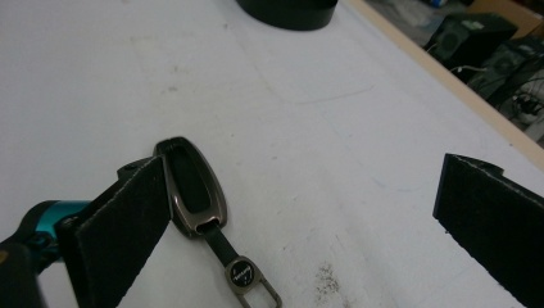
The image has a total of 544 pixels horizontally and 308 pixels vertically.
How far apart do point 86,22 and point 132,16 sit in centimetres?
5.2

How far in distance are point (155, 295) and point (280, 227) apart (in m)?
0.09

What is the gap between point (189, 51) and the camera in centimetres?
32.3

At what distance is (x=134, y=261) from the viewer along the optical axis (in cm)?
7.3

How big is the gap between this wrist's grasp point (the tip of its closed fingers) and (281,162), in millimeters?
136

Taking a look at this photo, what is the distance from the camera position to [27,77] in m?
0.26

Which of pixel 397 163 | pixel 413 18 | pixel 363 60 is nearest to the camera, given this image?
pixel 397 163

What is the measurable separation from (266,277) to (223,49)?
0.867ft

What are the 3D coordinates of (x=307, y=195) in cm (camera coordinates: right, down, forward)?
(2.9, 3.5, 23.1)

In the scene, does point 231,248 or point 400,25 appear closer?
point 231,248

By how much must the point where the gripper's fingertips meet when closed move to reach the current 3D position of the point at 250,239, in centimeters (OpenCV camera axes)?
(-2.4, 5.5, 8.8)

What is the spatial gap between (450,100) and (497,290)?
0.23m

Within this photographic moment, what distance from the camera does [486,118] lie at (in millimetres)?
372

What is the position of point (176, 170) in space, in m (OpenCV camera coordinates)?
(-0.071, 0.012, 0.209)

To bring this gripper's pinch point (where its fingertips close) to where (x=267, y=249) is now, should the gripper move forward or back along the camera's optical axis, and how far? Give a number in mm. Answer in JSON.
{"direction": "forward", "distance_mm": 85}

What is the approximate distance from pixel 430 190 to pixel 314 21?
272 millimetres

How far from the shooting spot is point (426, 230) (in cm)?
23.0

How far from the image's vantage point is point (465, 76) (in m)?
1.47

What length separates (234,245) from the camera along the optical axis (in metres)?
0.20

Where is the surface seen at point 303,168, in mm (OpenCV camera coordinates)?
(28, 13, 248)

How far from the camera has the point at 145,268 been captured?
17.6 cm

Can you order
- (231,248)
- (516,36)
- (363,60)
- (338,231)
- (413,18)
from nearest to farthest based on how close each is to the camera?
(231,248), (338,231), (363,60), (516,36), (413,18)

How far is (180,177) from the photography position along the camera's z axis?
20.5 cm

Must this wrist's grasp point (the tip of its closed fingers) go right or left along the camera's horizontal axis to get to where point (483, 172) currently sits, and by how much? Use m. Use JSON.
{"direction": "right", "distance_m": 0.050}

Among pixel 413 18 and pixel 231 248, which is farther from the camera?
pixel 413 18

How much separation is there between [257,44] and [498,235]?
1.109 ft

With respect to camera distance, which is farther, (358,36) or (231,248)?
(358,36)
